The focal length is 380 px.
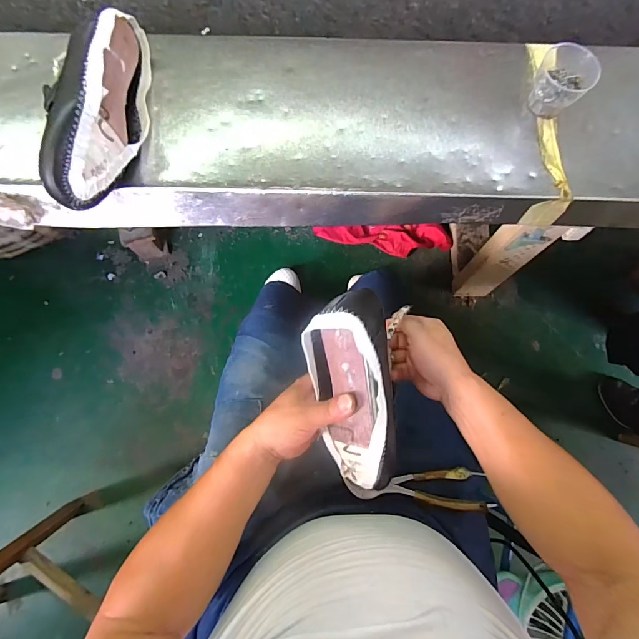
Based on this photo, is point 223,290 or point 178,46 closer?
point 178,46

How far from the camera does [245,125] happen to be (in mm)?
474

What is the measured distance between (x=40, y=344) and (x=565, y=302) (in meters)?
1.61

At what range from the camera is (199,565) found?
358 mm

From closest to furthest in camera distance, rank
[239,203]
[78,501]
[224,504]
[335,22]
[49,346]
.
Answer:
[224,504] → [239,203] → [335,22] → [78,501] → [49,346]

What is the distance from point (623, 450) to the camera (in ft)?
3.28

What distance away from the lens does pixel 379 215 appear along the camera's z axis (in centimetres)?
47.6

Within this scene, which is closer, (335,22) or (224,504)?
(224,504)

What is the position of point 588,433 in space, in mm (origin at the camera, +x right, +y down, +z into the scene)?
(770, 328, 1041)

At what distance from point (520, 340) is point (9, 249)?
1.55m

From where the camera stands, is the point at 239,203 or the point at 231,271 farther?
the point at 231,271

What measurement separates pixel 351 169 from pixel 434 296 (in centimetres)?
76.1

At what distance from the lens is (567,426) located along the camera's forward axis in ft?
3.47

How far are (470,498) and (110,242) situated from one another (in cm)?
121.4

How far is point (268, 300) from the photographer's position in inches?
25.75

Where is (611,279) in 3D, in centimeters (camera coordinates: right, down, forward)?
(86.2, -11.5, 110.1)

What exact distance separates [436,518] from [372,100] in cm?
53.0

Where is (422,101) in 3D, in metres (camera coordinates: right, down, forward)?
(0.127, -0.267, 0.479)

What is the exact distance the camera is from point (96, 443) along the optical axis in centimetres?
103.4

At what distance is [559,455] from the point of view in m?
0.35

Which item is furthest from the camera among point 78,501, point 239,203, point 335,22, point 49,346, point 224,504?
point 49,346

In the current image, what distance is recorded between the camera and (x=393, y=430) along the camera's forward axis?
1.230 ft

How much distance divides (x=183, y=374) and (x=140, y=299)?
27.2 centimetres
